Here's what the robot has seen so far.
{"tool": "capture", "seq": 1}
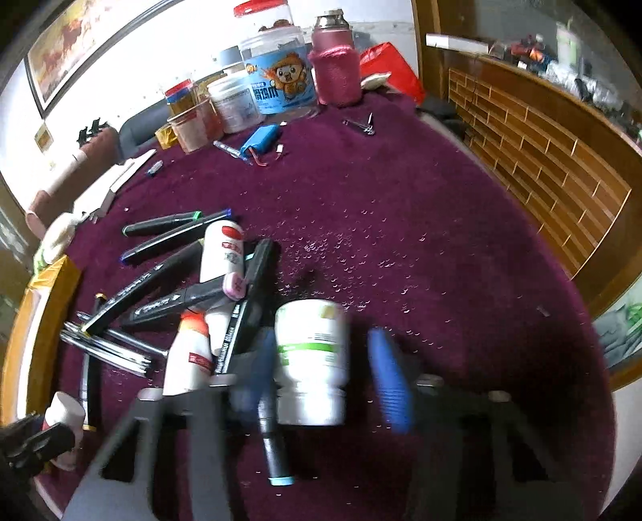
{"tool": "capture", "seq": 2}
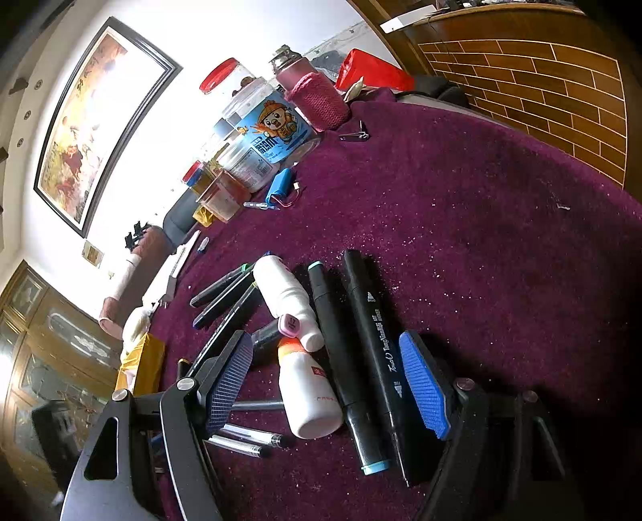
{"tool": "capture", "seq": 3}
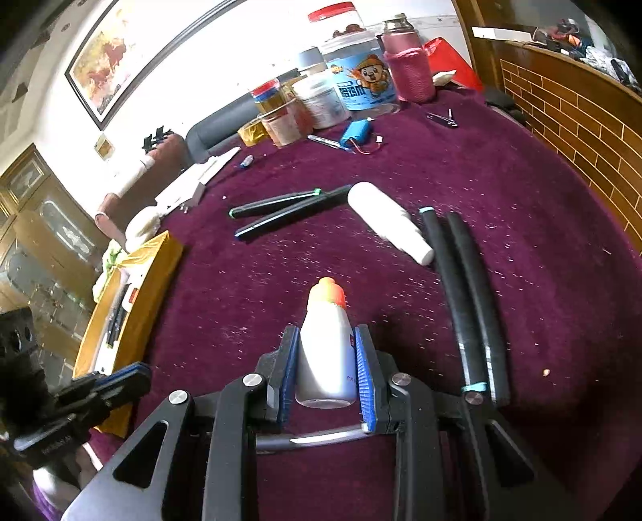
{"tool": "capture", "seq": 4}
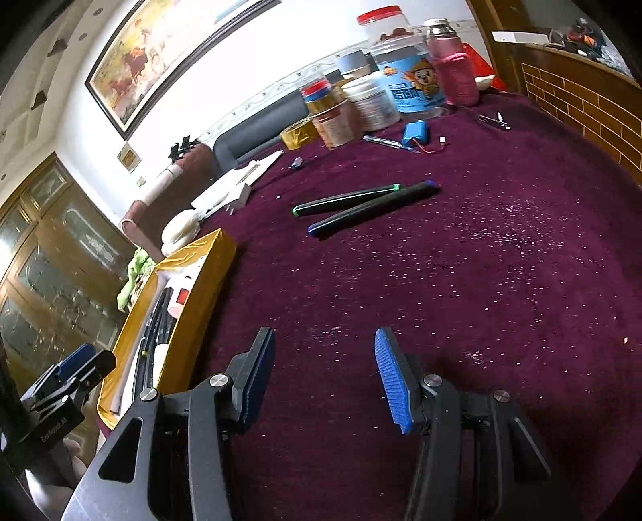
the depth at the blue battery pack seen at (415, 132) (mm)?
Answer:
I'd estimate 305 millimetres.
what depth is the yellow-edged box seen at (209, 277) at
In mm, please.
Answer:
The camera is 296 millimetres from the yellow-edged box seen at (209, 277).
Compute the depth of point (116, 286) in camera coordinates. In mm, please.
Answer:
I'd estimate 2342 millimetres.
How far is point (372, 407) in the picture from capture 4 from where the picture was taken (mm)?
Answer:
I'd say 139 millimetres.
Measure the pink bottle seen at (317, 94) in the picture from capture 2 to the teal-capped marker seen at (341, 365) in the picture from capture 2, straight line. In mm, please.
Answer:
Looks like 407 millimetres.
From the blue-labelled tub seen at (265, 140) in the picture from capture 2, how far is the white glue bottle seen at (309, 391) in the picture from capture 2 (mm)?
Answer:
Around 380 millimetres, point to point.
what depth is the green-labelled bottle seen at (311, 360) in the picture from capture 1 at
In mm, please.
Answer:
101 millimetres.
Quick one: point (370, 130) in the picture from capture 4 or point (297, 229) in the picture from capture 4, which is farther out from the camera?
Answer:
point (370, 130) in the picture from capture 4
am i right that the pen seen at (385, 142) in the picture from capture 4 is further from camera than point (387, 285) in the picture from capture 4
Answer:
Yes.
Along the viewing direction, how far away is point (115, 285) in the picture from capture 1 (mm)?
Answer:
It's roughly 203 millimetres from the lens.
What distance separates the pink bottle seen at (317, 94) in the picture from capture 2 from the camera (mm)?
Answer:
Around 336 millimetres.
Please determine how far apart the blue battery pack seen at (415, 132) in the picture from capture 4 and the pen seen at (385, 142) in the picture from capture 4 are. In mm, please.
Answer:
The distance is about 57 millimetres.
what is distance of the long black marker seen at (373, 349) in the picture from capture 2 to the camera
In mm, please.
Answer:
About 114 millimetres from the camera.
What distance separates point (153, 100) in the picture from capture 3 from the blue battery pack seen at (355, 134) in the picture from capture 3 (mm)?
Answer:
About 2109 millimetres apart.
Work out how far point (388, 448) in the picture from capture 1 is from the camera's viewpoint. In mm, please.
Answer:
Its depth is about 97 millimetres.
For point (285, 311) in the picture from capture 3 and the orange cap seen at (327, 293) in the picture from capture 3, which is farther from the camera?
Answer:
The farther one is point (285, 311) in the picture from capture 3.
